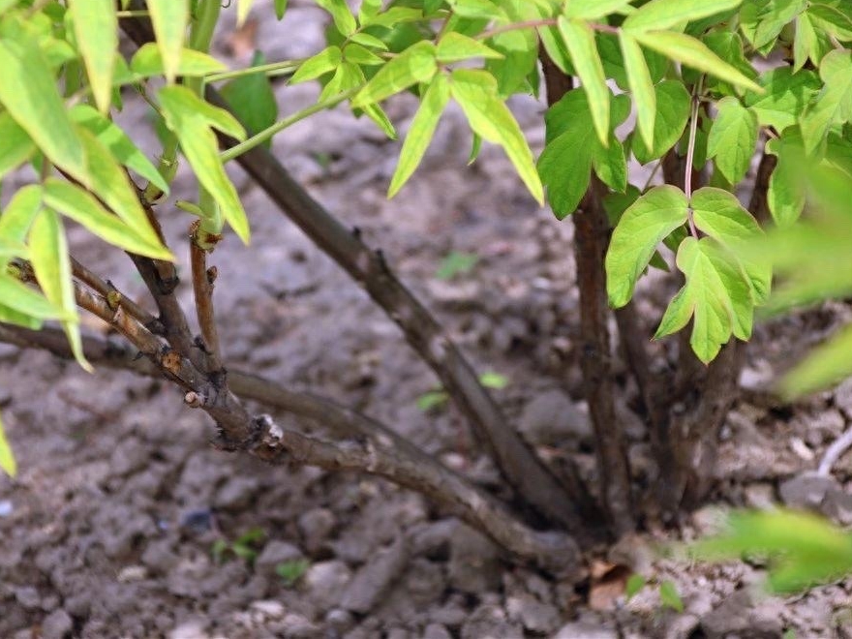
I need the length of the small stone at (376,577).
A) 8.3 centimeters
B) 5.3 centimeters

B

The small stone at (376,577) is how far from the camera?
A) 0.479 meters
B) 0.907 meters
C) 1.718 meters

B

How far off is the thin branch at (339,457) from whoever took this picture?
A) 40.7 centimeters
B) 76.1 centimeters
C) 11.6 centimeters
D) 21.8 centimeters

B

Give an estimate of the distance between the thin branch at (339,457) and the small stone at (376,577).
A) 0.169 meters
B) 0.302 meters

A

